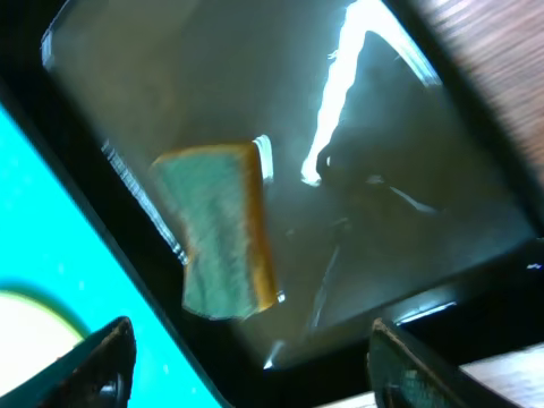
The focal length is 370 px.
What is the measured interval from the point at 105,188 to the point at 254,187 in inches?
3.72

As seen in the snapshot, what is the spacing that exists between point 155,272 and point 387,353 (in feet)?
0.54

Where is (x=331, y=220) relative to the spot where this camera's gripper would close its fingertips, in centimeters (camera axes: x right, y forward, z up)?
(3.7, 10.4, 2.6)

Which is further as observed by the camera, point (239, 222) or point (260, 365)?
point (260, 365)

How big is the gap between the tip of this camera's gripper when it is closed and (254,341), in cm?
15.2

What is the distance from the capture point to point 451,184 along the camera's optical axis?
176 mm

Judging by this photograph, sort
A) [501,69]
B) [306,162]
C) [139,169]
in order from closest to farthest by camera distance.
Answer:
[501,69], [306,162], [139,169]

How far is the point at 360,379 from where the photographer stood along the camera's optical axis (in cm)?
18.9

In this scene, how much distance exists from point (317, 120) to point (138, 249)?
0.13 metres

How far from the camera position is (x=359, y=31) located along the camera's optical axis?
16.9 cm

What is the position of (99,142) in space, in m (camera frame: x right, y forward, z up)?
(-0.110, 0.228, 0.039)

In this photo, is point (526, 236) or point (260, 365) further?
point (260, 365)

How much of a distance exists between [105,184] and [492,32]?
0.21 m

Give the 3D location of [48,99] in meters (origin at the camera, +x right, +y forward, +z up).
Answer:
(-0.136, 0.213, 0.064)

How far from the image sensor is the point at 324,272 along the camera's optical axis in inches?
8.19

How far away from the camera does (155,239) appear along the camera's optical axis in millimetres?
228

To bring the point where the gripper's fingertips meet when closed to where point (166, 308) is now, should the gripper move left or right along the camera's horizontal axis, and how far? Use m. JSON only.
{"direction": "left", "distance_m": 0.056}

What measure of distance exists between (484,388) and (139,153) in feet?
0.68

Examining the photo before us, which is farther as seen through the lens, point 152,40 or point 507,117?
point 152,40

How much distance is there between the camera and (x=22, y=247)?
0.29 metres

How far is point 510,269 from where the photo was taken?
0.586 ft

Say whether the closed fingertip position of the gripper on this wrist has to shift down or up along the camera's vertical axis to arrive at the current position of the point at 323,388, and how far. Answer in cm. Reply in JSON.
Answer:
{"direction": "down", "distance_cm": 6.6}

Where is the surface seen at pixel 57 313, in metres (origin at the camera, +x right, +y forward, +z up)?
(-0.180, 0.296, -0.092)

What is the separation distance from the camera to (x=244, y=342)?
0.24 meters

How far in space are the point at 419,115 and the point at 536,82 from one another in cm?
4.5

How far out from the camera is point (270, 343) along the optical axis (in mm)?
233

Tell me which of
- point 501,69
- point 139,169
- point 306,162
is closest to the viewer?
point 501,69
